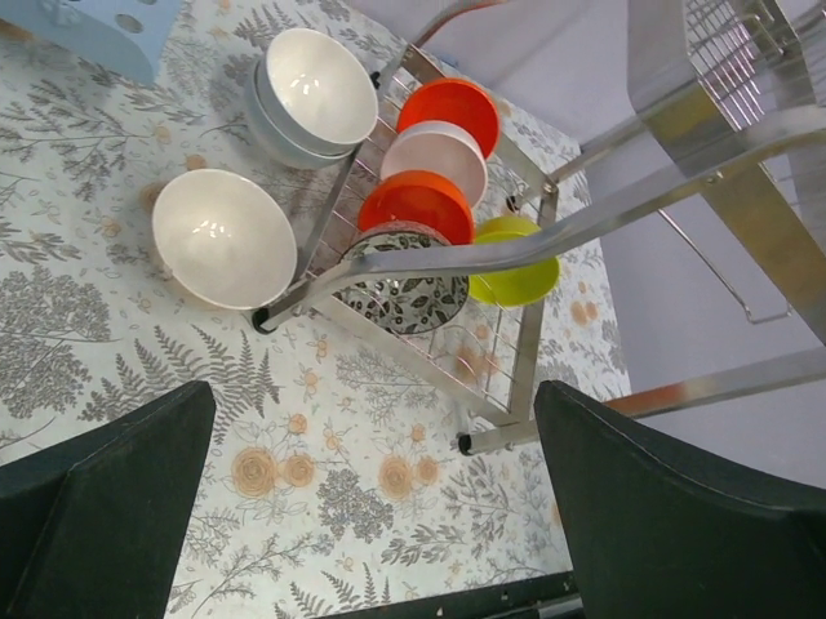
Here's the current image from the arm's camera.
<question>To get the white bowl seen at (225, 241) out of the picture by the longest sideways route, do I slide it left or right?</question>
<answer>right</answer>
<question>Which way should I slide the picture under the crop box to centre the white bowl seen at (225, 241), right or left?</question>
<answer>right</answer>
